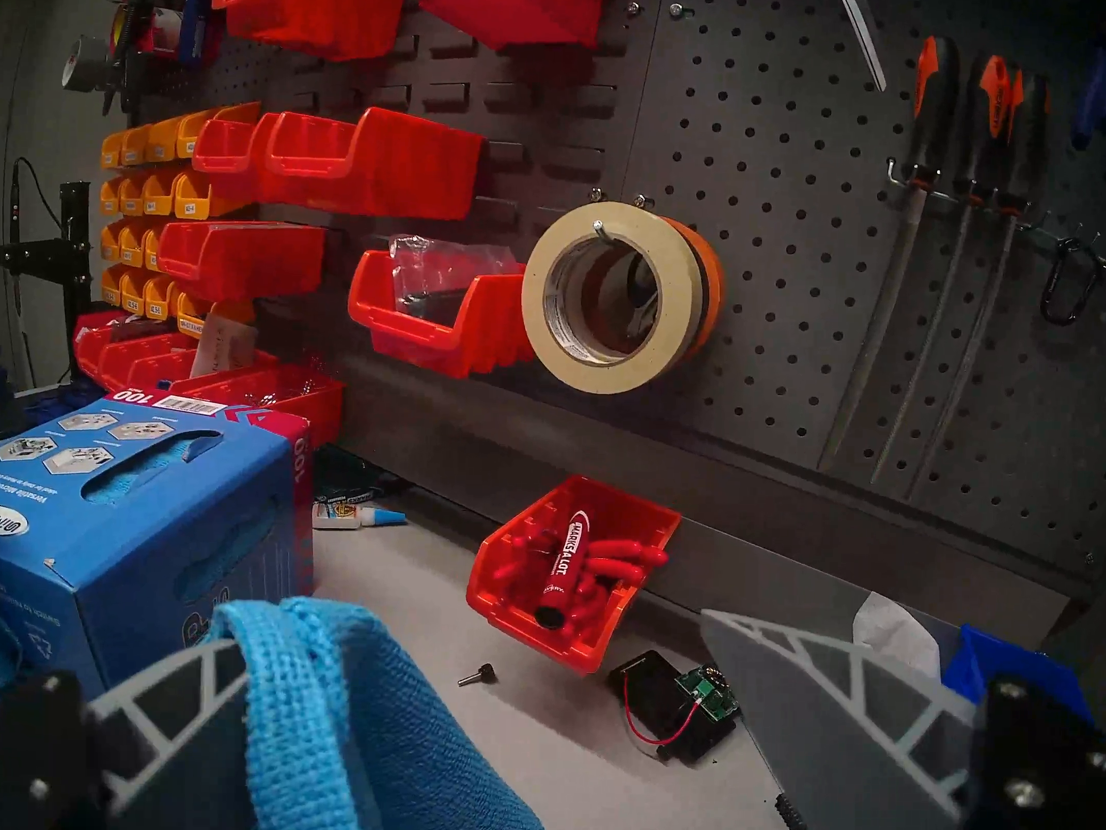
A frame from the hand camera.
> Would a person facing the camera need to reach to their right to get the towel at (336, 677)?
Yes
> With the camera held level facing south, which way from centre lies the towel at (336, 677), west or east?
East
